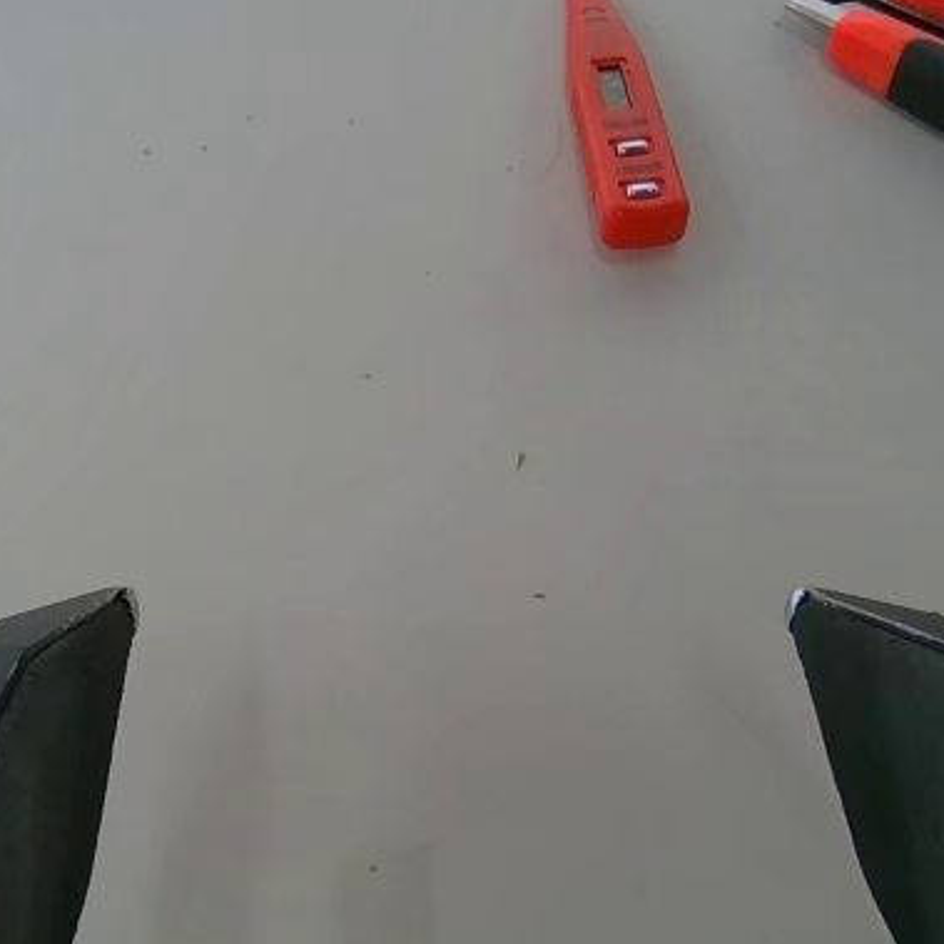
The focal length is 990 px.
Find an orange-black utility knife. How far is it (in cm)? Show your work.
Position in the image: (638, 190)
Endpoints: (573, 118), (656, 100)
Apparent size = √((656 − 573)² + (118 − 100)²) = 85 px
Physical size ≈ 1.7 cm
Depth = focal length × physical size / apparent size = 990 × 1.7 / 85 = 19.8 cm
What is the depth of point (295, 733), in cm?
15.1
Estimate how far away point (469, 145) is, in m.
0.214
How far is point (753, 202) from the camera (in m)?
0.195
